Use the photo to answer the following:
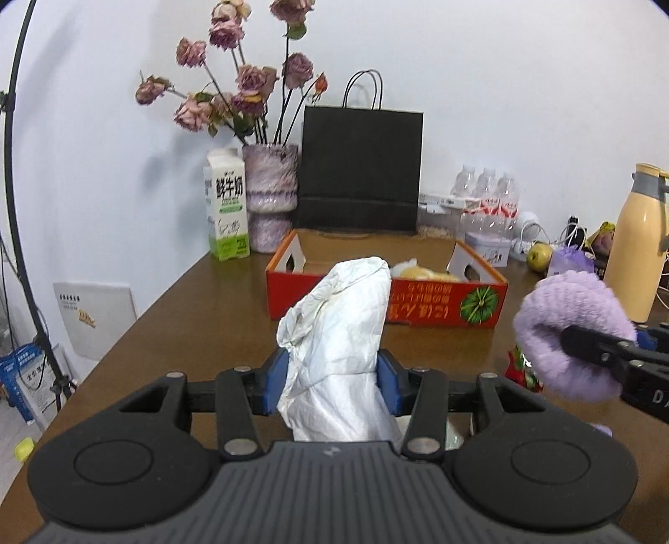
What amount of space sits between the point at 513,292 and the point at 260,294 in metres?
0.467

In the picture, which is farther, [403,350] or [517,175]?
[517,175]

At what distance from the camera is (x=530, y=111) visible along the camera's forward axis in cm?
64.7

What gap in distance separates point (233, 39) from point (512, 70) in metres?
0.709

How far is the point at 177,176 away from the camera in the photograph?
72.8 centimetres

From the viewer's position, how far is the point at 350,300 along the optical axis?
0.492 ft

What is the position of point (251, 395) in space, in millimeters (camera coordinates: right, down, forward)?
(-27, 39, 97)

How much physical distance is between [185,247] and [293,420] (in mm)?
796

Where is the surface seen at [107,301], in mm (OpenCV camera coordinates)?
(-762, 74, 854)

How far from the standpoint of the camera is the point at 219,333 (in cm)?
38.0

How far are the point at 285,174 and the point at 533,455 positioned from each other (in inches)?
25.48

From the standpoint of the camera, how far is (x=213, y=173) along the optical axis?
563 mm

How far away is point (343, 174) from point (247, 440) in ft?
2.043

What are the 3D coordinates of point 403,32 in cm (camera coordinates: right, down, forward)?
(17.5, -61.7, 58.6)

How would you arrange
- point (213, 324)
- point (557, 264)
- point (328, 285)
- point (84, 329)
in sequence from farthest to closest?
point (84, 329)
point (557, 264)
point (213, 324)
point (328, 285)

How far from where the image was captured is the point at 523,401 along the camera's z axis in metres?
0.075

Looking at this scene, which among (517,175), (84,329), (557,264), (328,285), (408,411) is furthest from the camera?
(84,329)

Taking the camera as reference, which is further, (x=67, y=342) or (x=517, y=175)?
(x=67, y=342)

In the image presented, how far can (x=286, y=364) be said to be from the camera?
0.134m

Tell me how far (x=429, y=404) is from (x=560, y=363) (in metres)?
0.139

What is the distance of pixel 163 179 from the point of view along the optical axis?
0.728m

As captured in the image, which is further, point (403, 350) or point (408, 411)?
point (403, 350)

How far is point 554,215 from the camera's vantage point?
0.755 m
